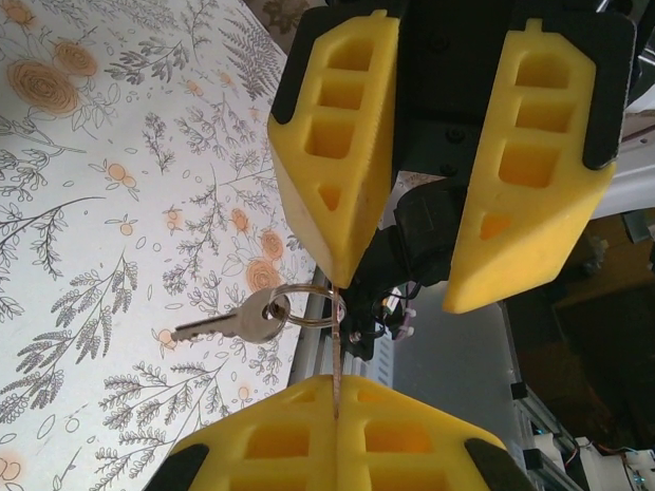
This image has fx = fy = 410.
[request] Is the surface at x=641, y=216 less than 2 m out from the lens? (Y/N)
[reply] Y
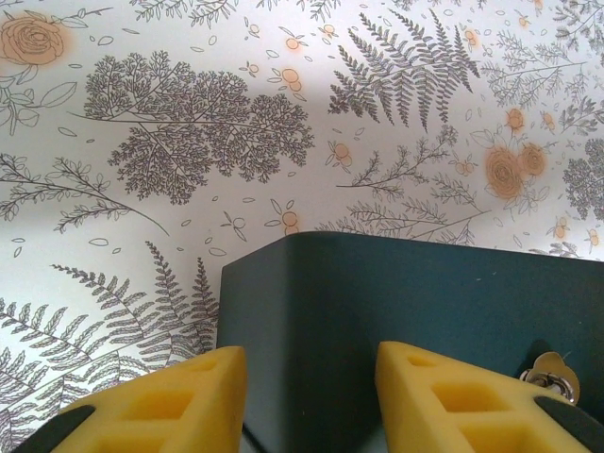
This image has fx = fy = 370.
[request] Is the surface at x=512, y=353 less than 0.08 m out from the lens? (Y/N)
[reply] N
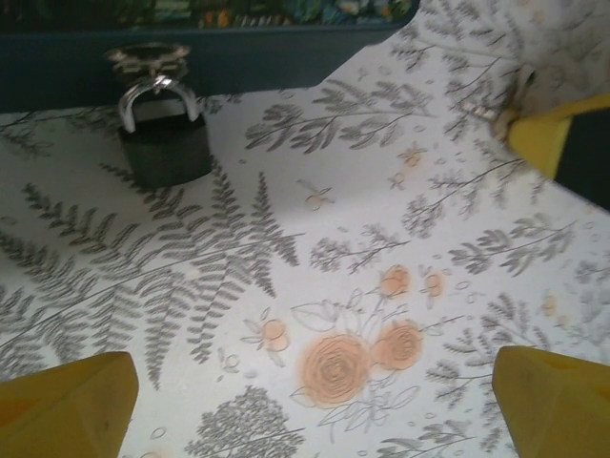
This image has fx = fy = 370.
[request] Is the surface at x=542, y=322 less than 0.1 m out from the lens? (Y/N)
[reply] N
